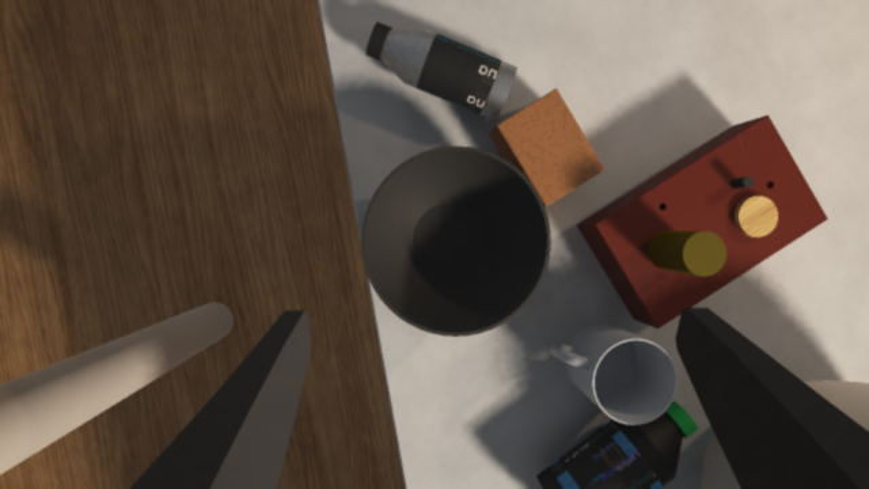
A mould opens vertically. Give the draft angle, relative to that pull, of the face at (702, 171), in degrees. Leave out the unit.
90

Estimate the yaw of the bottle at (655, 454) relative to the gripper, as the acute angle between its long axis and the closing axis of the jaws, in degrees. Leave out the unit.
35

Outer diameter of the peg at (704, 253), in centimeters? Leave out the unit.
3.4

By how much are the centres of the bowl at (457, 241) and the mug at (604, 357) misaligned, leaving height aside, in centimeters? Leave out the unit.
18.7

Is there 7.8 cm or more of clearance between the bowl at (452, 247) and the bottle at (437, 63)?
No.

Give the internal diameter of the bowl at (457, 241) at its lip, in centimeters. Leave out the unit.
14.8

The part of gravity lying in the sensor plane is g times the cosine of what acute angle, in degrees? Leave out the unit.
86

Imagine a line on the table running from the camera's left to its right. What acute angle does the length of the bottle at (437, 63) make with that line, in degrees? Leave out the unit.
21

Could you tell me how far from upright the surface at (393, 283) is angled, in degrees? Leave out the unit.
29

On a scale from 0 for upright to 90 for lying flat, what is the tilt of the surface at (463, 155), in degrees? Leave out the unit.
18

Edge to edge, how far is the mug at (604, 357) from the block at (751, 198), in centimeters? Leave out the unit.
1.4

